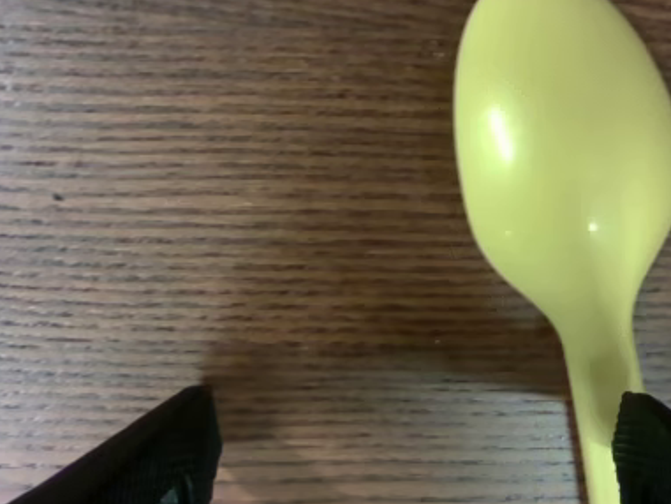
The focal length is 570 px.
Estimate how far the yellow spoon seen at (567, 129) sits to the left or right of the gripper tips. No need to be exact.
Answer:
right by 0.02 m
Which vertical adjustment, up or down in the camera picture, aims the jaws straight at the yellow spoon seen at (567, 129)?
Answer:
up
